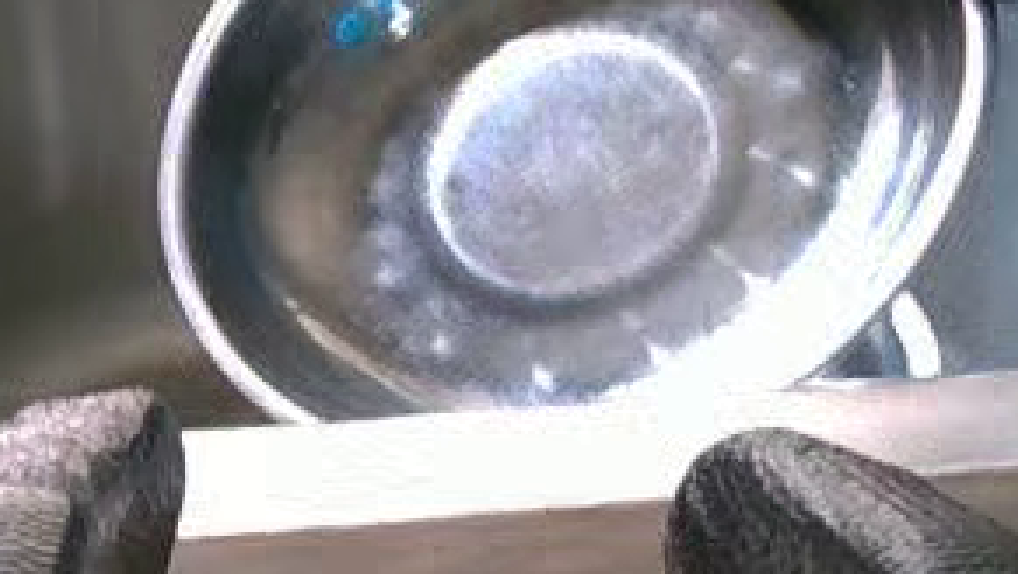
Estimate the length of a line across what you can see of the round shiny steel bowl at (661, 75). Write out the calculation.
Physical span ≈ 14.8 cm
Edge pixels: (173, 103), (983, 57)
Span in pixels = √((983 − 173)² + (103 − 57)²) = 811 px
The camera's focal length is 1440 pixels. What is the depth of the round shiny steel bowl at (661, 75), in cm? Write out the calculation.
Depth = focal length × physical span / span in pixels = 1440 × 14.8 / 811 = 26.3 cm
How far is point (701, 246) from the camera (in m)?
0.265
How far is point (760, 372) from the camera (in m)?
0.245
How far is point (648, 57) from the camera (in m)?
0.283
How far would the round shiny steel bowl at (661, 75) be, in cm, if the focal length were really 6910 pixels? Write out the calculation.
Depth = focal length × physical span / span in pixels = 6910 × 14.8 / 811 = 126.1 cm
